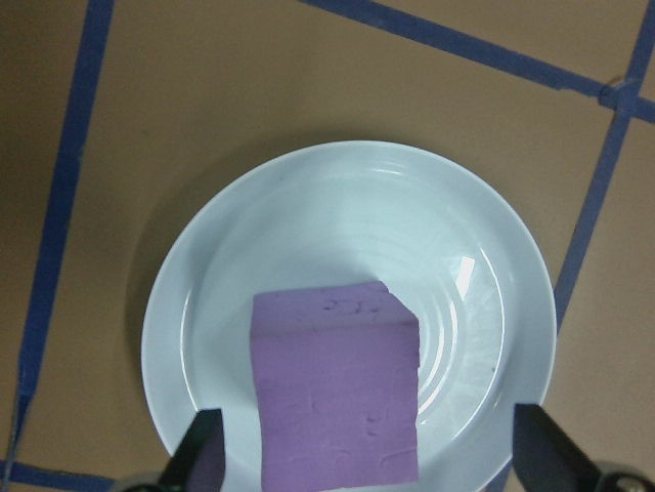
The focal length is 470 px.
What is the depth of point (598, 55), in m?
0.228
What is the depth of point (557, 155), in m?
0.233
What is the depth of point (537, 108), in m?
0.227
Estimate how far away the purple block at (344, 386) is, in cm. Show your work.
Real span ≈ 5.7 cm
Edges: (256, 394), (417, 380)
Span in pixels = √((417 - 256)² + (394 - 380)²) = 162 px
Distance from the camera = focal length · real span / span in pixels = 470 · 5.7 / 162 = 16.5 cm
